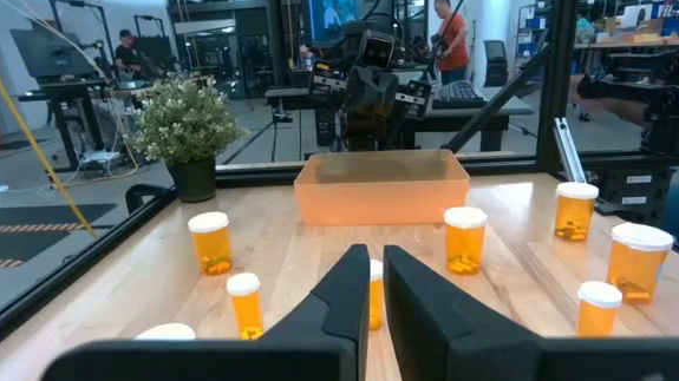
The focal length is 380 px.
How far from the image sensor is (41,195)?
11.483 feet

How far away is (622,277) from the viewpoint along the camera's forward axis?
35.8cm

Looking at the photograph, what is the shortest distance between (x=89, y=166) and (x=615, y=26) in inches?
243.61

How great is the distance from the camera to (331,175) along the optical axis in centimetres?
70.2

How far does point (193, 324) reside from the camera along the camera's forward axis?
372 mm

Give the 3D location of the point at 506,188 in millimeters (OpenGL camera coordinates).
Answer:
(295, 4, -674)

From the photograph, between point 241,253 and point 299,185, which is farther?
point 299,185

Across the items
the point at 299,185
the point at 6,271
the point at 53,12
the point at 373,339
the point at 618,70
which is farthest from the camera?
the point at 53,12

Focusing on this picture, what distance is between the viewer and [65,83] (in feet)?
11.72

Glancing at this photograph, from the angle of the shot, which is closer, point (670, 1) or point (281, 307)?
point (281, 307)

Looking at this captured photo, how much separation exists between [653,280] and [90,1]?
498.3 centimetres

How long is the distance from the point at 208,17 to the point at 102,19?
1056 mm

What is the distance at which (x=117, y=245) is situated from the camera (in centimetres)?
54.4

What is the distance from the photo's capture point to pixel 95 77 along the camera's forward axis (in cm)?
377.5

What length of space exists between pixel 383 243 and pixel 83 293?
0.36 meters

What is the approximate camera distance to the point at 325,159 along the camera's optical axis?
698 mm

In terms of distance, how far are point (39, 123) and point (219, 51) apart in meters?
2.52

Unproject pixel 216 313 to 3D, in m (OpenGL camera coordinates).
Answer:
(-0.125, -0.125, -0.386)

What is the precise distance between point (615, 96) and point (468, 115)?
33.9 centimetres

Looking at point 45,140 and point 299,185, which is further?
point 45,140

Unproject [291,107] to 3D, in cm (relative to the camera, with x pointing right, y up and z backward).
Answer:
(-15.3, 26.2, -122.1)

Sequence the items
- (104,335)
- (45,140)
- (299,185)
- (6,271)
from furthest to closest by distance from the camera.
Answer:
(45,140), (6,271), (299,185), (104,335)

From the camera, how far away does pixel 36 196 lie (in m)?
3.47
